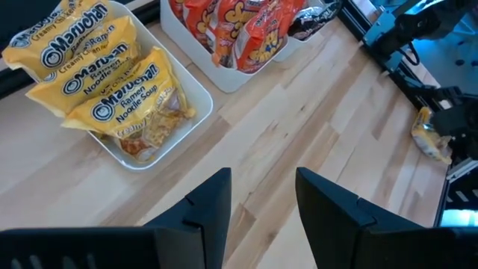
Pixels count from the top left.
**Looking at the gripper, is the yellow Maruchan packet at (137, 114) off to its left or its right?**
Left

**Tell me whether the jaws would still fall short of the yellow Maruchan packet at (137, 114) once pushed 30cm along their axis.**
No

